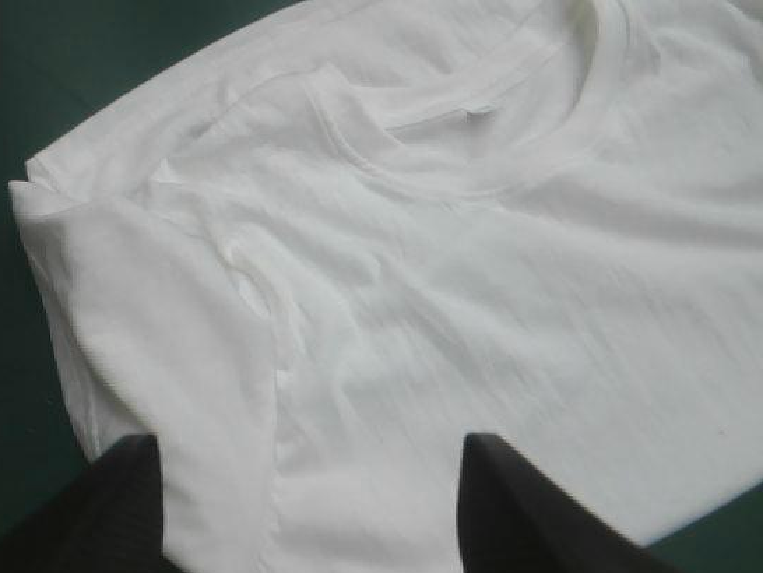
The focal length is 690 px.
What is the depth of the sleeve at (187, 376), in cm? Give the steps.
Physical size ≈ 9.0 cm
Endpoints: (68, 409), (272, 354)
Apparent size = √((272 − 68)² + (409 − 354)²) = 211 px
Depth = focal length × physical size ÷ apparent size = 690 × 9.0 ÷ 211 = 29.4 cm
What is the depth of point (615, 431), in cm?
32.5
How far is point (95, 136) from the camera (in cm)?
34.5
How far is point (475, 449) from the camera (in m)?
0.111
